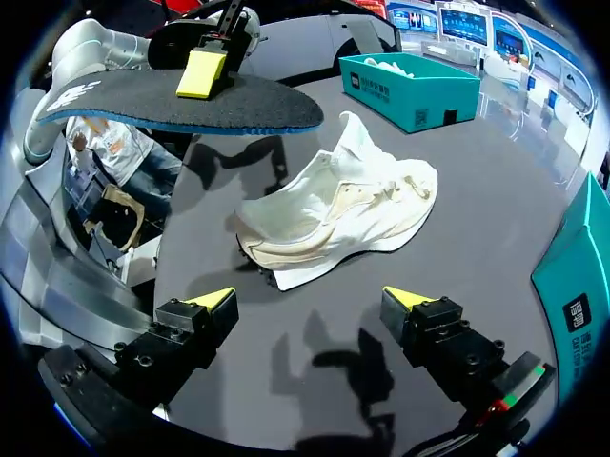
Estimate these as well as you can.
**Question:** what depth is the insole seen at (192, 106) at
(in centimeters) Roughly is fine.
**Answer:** Approximately 8 cm

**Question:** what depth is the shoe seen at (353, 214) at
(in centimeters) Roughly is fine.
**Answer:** Approximately 20 cm

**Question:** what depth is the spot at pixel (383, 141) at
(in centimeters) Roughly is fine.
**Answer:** Approximately 40 cm

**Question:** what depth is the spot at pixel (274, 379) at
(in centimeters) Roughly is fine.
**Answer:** Approximately 18 cm

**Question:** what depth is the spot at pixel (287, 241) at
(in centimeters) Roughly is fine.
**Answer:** Approximately 20 cm

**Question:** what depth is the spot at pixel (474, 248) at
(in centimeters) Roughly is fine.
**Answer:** Approximately 22 cm

